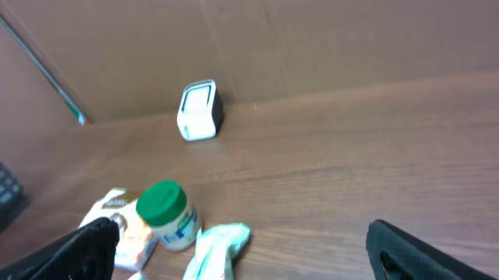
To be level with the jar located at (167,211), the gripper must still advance 0.181 metres.
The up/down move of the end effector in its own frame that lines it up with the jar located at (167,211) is 0.146 metres down.
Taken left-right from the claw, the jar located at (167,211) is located 0.103 metres left.
